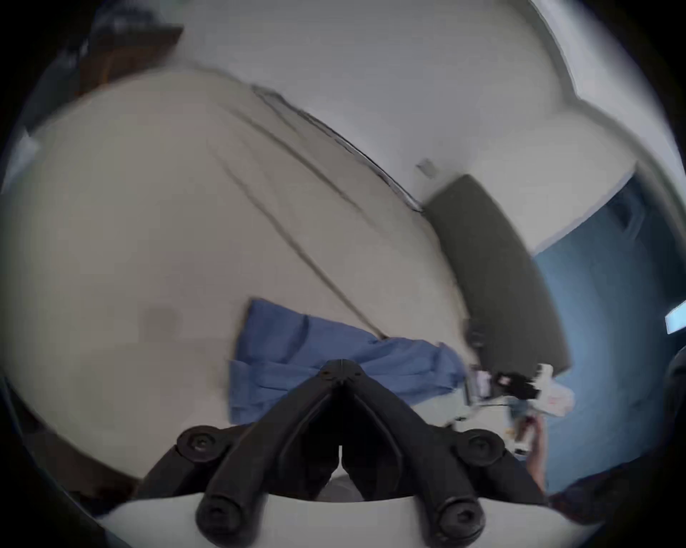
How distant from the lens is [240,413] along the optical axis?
17.9cm

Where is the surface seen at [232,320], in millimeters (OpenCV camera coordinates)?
(-148, 61, 239)

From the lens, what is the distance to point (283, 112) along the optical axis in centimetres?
71.2

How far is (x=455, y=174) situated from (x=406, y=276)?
123.2cm

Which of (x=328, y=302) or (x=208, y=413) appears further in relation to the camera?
(x=328, y=302)

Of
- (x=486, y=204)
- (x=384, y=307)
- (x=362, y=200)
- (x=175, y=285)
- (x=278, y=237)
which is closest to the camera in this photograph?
(x=175, y=285)

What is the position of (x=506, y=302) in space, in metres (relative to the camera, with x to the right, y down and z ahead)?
(0.858, 0.145, 0.838)

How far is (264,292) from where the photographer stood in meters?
0.294

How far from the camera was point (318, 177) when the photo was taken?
58.3 cm

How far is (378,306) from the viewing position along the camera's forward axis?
1.586 ft

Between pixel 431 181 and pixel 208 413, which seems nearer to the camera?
pixel 208 413

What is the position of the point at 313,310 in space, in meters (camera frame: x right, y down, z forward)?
(-0.052, 0.061, 0.343)

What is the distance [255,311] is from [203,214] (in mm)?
185

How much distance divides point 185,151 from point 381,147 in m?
1.240

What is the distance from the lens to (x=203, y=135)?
337 millimetres

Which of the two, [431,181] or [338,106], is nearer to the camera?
[338,106]

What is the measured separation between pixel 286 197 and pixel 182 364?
1.295ft

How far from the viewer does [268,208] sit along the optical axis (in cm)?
38.2

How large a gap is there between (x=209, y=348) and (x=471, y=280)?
1.249m

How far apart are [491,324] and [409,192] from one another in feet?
3.790

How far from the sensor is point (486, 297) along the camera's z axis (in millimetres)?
941

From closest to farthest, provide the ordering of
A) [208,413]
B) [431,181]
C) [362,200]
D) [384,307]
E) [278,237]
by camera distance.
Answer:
[208,413]
[278,237]
[384,307]
[362,200]
[431,181]

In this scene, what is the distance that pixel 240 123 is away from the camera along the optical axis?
454 millimetres
